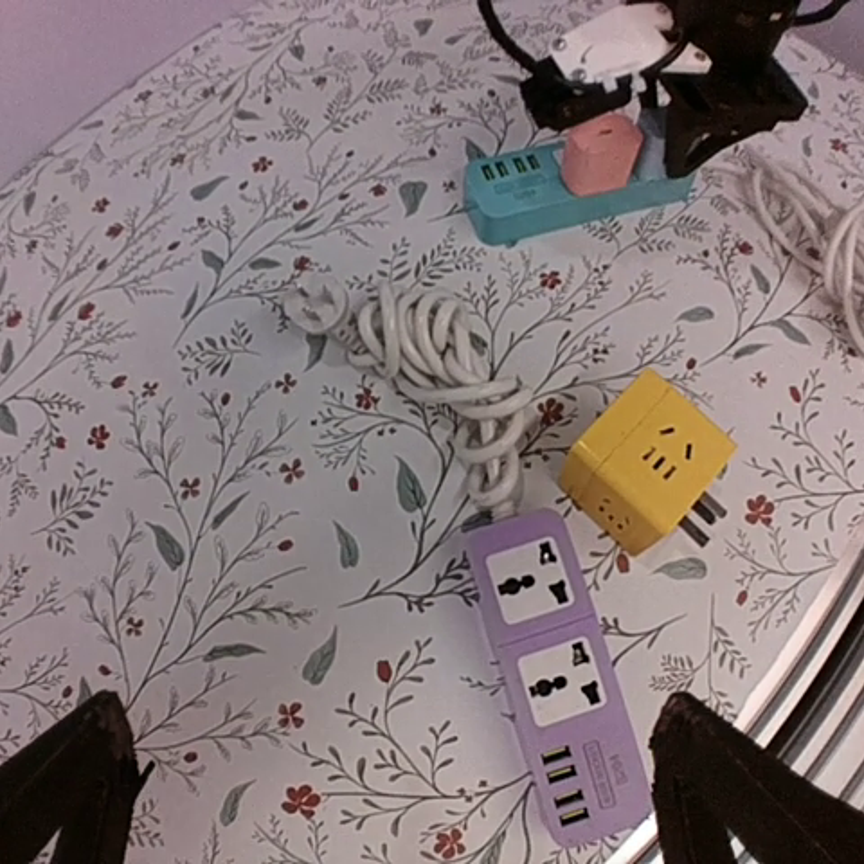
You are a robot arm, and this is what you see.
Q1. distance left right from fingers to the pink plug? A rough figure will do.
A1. right by 5 inches

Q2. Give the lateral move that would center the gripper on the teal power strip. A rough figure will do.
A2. right by 3 inches

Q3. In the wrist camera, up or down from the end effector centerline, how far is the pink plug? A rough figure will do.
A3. up by 4 inches

